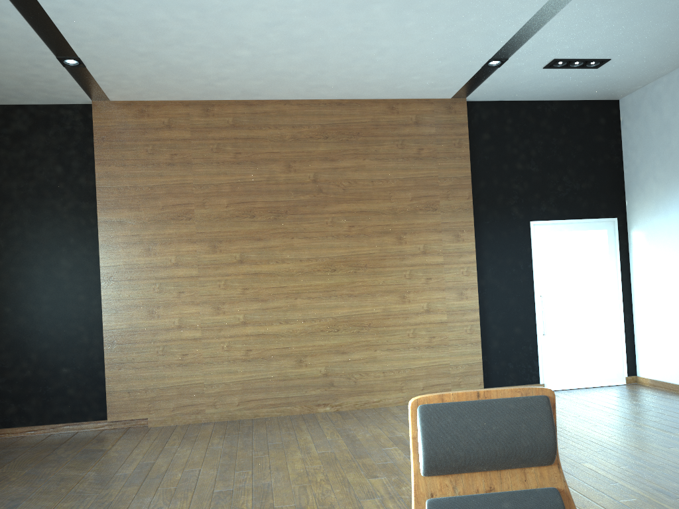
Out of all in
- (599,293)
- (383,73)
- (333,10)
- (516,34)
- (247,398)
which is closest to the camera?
(333,10)

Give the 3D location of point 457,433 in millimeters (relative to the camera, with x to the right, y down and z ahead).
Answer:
(302, 388, 1506)

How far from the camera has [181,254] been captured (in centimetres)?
673

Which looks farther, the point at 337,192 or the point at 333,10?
the point at 337,192

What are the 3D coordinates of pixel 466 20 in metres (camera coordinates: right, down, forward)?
(1.11, -2.29, 5.14)

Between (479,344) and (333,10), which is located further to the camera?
(479,344)

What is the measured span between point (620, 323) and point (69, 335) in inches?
266

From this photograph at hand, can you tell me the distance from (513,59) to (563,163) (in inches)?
77.9

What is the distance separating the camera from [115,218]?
664 centimetres

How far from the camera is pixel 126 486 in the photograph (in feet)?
14.8

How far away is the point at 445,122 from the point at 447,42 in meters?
1.72

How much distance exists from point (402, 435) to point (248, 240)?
2852 mm

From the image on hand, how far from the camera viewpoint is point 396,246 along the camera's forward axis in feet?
23.3

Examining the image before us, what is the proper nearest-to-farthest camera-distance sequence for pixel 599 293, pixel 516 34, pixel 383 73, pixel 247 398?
pixel 516 34
pixel 383 73
pixel 247 398
pixel 599 293

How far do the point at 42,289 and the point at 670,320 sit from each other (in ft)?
23.9

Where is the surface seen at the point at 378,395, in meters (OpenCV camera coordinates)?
(0.47, 1.36, 7.03)

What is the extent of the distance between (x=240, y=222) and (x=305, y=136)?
1.28m

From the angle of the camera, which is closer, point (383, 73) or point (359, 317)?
point (383, 73)

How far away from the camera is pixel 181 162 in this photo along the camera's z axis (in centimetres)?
676

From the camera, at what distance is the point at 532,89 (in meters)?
7.10

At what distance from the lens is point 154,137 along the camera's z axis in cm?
672

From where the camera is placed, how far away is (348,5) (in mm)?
4754

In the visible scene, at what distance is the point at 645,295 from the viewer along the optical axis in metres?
7.39
